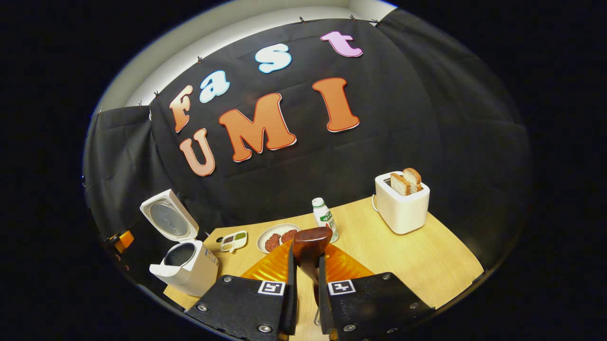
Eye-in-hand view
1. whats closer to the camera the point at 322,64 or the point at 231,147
The point at 322,64.
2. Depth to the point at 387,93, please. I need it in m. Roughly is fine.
0.60 m.
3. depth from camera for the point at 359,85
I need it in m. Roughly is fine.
0.61 m.
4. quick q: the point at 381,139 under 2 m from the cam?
Yes.
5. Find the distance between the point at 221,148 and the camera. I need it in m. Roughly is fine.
0.78 m.
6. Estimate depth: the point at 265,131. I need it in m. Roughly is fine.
0.73 m.
